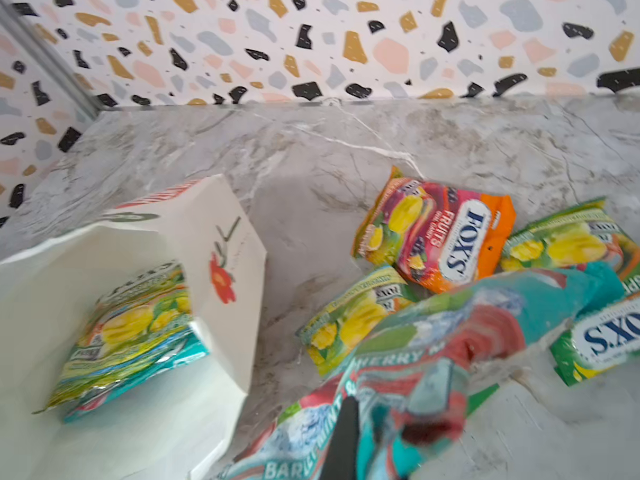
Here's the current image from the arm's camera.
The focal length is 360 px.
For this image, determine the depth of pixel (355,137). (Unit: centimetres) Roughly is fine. From the viewpoint of this photo, pixel (355,137) is 55 cm away.
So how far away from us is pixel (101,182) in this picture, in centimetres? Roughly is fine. Pixel (101,182) appears at a camera distance of 68 cm.
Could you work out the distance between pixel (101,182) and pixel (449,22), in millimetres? The segment joining pixel (101,182) and pixel (449,22) has a length of 640 mm.
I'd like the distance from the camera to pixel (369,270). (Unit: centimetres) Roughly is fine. From the viewpoint of this photo, pixel (369,270) is 42 cm away.
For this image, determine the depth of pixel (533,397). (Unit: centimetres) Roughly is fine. Pixel (533,397) has a depth from the camera of 30 cm.
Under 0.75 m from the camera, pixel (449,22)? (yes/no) Yes.
